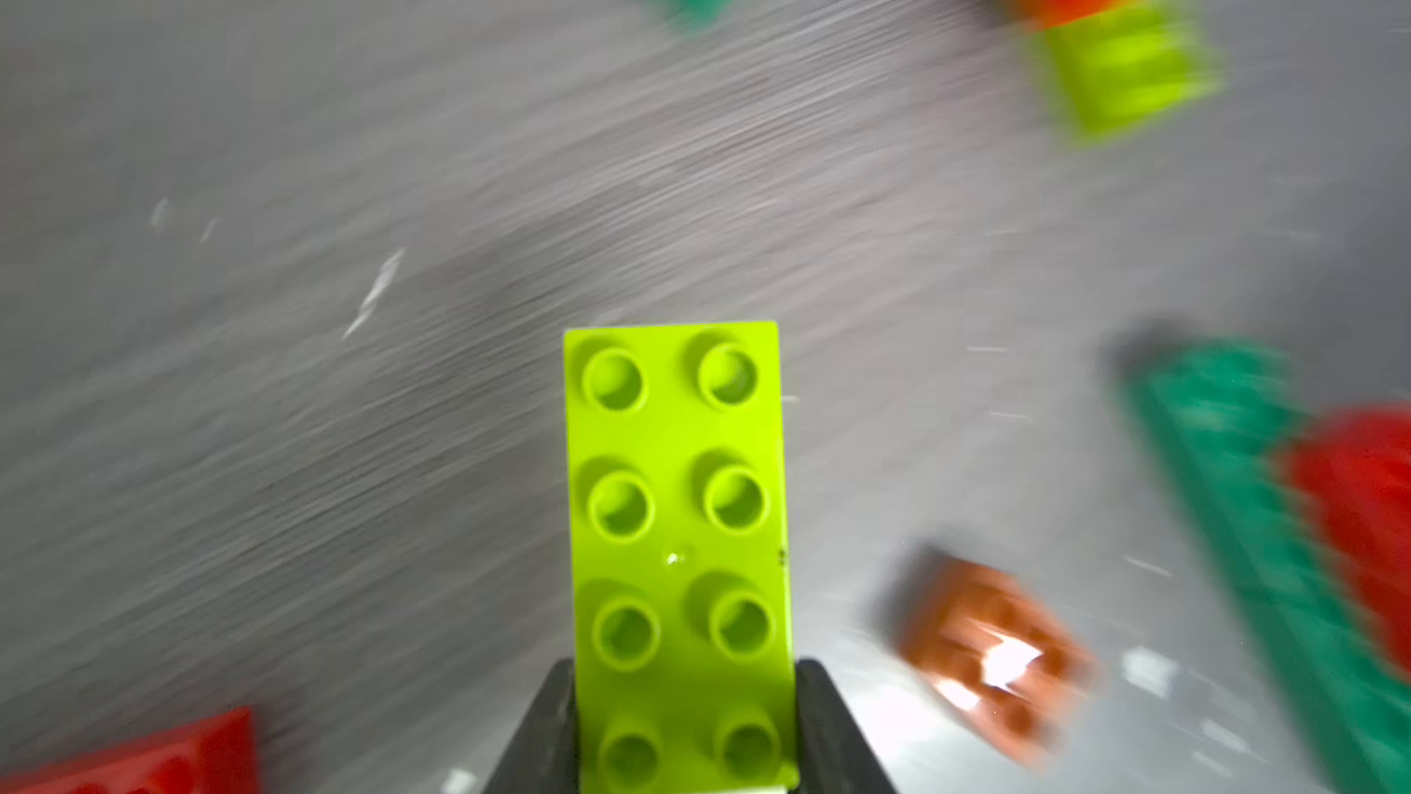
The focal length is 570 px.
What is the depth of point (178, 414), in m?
0.14
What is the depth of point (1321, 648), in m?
0.16
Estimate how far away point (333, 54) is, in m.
0.16
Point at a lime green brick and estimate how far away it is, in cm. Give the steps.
Position in the image: (683, 651)
Endpoints: (572, 566), (787, 557)
Apparent size = √((787 - 572)² + (566 - 557)²) = 215 px
Real size ≈ 3.0 cm
Distance from the camera = focal length × real size / apparent size = 570 × 3.0 / 215 = 8.0 cm
